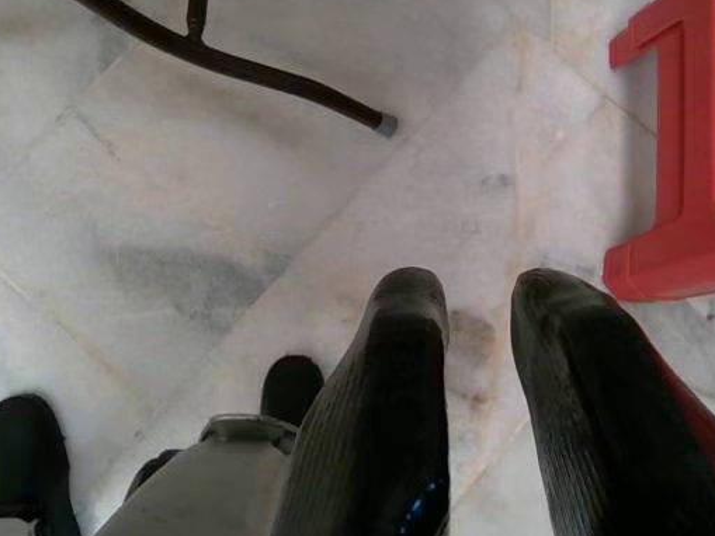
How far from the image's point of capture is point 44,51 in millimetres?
702

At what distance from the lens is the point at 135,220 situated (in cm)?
67.9

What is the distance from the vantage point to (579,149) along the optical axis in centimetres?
68.3

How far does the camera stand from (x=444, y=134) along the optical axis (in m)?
0.687

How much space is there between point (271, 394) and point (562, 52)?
548 mm

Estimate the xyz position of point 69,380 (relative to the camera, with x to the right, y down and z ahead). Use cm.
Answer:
(-32.1, 12.6, 66.3)

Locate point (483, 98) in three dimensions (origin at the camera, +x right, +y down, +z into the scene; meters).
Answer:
(0.159, -0.211, 0.691)

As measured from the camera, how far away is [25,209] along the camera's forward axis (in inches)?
26.90

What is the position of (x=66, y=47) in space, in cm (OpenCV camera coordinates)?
(-35.2, -26.9, 70.2)

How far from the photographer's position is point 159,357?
0.663 metres

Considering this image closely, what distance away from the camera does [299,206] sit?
2.222ft

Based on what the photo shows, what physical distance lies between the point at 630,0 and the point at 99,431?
0.833 m

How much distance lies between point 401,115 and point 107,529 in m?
0.592

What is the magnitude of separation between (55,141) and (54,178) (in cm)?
4.6

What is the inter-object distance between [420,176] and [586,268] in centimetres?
23.0

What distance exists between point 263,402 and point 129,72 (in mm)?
426

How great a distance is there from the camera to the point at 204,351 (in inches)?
26.09

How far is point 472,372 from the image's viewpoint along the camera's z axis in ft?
2.169
